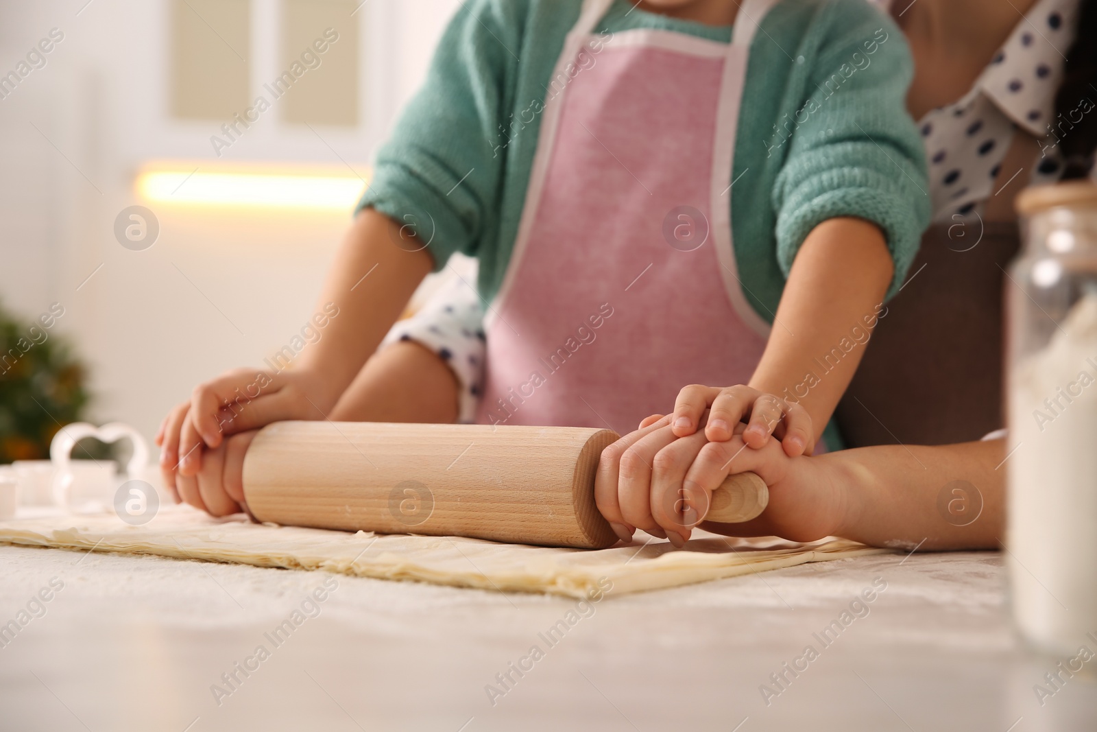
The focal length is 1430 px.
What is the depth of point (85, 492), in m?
1.000
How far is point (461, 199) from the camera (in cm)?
101.8
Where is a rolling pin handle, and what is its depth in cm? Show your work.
Location: (738, 499)
Opposite edges: (705, 518), (765, 484)
Size in pixels = √((765 − 705)² + (518 − 484)²) = 69 px
Real size ≈ 3.3 cm
Depth = focal length × real size ÷ size in pixels = 1430 × 3.3 ÷ 69 = 68.4 cm
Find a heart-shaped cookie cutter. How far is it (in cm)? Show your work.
Location: (100, 435)
Opposite edges: (54, 468), (140, 433)
Size in pixels = √((140 − 54)² + (468 − 433)²) = 93 px
Real size ≈ 6.2 cm
Depth = focal length × real size ÷ size in pixels = 1430 × 6.2 ÷ 93 = 95.3 cm
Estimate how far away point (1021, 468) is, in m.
0.479
